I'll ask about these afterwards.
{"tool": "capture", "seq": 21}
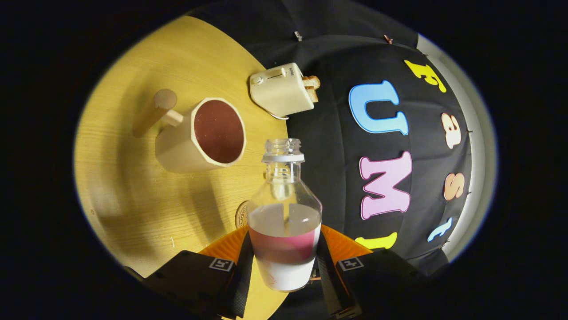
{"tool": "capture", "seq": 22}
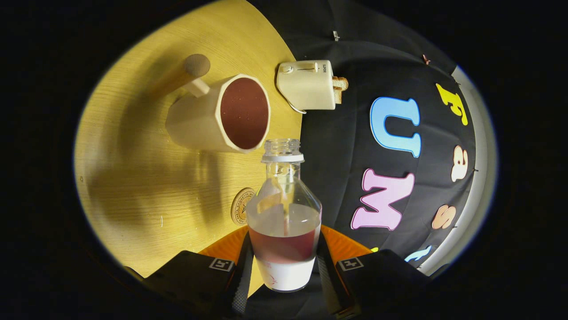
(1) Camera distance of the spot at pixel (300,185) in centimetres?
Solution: Around 10.4 cm.
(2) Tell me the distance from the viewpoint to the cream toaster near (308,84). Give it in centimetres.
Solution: Around 32.0 cm.
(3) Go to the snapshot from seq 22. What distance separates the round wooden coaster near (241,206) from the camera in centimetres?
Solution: Around 26.0 cm.
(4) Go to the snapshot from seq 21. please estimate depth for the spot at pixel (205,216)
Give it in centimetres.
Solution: Around 17.4 cm.
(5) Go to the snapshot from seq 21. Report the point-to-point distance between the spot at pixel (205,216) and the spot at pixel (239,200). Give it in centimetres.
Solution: Around 8.9 cm.
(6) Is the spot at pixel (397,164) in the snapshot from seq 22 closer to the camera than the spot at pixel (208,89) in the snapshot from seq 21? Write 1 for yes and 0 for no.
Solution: 0
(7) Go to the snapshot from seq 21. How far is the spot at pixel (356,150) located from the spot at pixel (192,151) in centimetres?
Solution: Around 63.6 cm.
